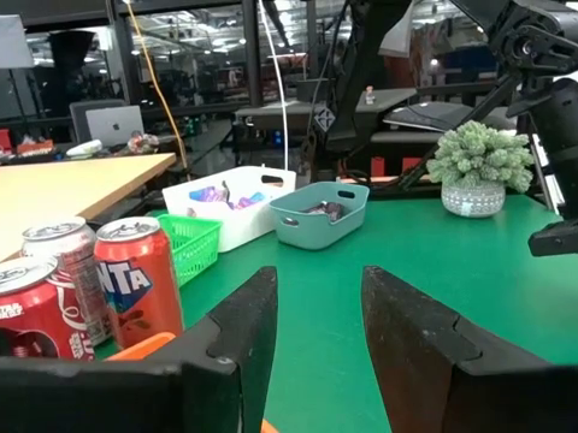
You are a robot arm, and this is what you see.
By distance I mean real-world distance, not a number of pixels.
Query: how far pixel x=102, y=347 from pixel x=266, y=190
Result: Just about 402 mm.
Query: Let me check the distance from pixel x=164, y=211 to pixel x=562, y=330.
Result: 654 mm or so.
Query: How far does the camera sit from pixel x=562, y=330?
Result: 362 mm from the camera.
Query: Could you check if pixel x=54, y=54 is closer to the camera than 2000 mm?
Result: no
